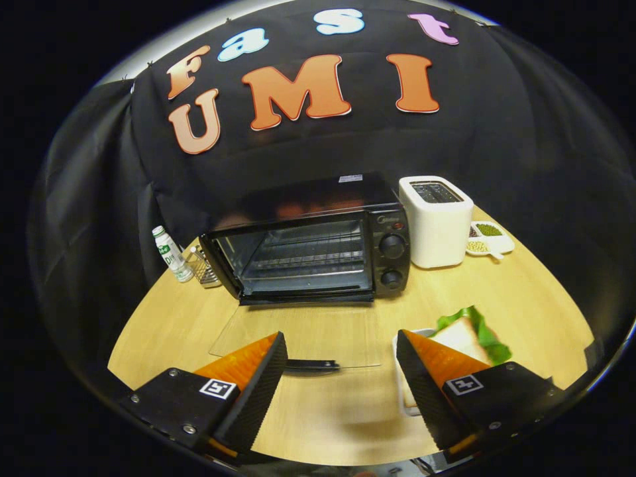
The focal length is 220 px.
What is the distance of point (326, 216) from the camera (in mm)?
291

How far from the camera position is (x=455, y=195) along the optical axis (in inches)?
14.48

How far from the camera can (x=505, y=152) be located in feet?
1.755

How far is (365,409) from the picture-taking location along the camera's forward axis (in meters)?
0.190

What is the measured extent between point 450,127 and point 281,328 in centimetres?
84.0

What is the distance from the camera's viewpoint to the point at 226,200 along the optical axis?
0.853m

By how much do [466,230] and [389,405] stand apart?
0.362 metres

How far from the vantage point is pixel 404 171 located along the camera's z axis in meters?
0.684

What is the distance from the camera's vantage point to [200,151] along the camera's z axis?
2.382ft

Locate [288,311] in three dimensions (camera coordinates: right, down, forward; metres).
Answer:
(-0.058, 0.157, 0.389)

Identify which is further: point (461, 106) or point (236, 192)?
point (236, 192)

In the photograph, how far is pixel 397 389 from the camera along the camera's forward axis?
207mm

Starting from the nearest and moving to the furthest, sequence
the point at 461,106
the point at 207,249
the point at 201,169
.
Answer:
the point at 207,249 → the point at 461,106 → the point at 201,169

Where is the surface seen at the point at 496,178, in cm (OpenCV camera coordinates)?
(69.4, -28.7, 61.0)

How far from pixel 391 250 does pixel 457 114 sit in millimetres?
683

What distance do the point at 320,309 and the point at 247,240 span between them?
8.70 inches

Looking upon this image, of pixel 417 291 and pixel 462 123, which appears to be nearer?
pixel 417 291
